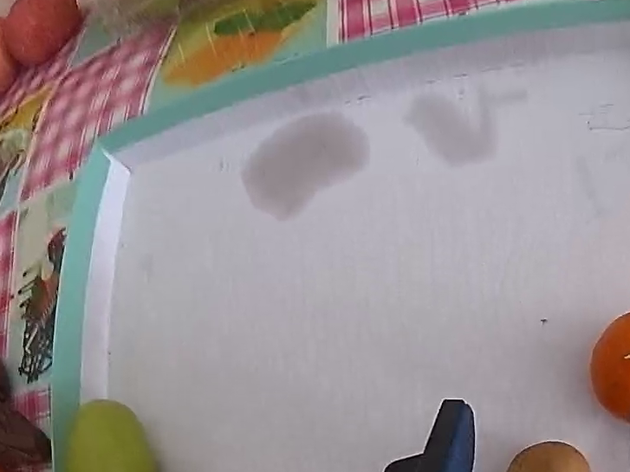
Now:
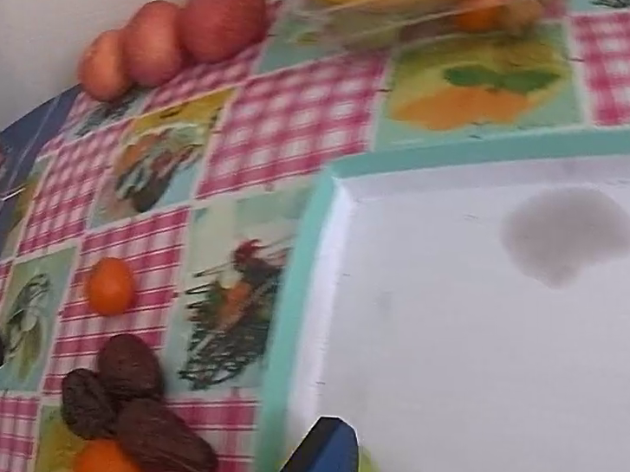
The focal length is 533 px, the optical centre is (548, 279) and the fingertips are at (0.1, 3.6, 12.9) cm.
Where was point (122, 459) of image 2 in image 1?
out of view
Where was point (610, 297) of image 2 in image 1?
[338, 221]
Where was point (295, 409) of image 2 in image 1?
[87, 383]
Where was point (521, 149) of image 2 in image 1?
[256, 85]
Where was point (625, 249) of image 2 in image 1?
[355, 168]
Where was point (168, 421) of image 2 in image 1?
[7, 417]
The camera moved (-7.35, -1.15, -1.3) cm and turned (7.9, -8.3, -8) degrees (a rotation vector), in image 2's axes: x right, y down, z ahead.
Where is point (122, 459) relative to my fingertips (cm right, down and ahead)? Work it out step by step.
In image 1: out of view, so can't triangulate
Depth ≈ 17.3 cm
Right of the camera ≈ -19.3 cm
Down from the camera ≈ 8.2 cm
Offset = (right, down, depth) − fingertips = (-19.3, 8.2, 17.3) − (0.1, 3.6, 12.9) = (-19.4, 4.6, 4.4) cm
Between the fingers? no
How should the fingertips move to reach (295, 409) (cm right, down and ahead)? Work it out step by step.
In image 1: (87, 383)
Lens distortion: too large to triangulate
Depth ≈ 19.1 cm
Right of the camera ≈ -10.1 cm
Down from the camera ≈ 5.2 cm
Offset = (right, down, depth) − fingertips = (-10.1, 5.2, 19.1) − (0.1, 3.6, 12.9) = (-10.2, 1.6, 6.2) cm
Between the fingers? no
